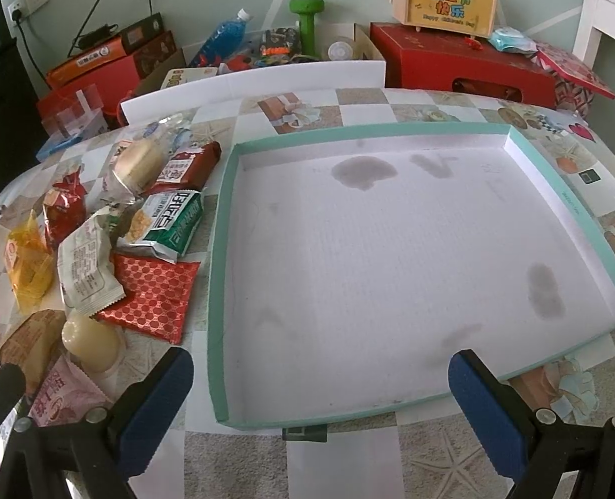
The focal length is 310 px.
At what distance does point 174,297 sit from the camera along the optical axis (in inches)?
7.72

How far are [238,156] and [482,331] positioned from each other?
240mm

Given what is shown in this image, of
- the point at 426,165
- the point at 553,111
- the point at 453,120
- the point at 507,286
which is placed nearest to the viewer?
the point at 507,286

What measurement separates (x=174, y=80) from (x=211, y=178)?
1.078ft

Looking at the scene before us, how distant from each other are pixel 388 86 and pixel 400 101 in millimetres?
160

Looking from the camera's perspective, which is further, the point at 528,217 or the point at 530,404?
the point at 528,217

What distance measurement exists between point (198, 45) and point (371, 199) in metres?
0.620

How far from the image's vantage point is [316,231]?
22.7cm

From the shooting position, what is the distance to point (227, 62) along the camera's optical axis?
50.3 centimetres

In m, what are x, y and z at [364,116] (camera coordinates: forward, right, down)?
(0.321, 0.063, -0.151)

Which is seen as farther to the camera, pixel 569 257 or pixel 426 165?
pixel 426 165

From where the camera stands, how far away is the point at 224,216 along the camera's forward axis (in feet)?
0.721

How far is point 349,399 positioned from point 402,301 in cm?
6.9

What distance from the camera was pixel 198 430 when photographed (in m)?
0.149

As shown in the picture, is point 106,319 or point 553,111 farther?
point 553,111

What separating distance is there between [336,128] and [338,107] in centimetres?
9.2

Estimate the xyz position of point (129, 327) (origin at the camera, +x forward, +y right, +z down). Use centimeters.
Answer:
(18.9, -12.8, 5.5)

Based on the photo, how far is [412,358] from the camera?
0.163 meters

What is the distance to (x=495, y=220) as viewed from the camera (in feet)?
0.713

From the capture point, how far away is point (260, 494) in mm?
126

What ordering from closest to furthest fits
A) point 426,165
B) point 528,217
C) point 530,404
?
point 530,404 → point 528,217 → point 426,165

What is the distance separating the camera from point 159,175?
10.54 inches

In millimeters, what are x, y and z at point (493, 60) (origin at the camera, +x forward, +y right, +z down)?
(382, 312, -328)
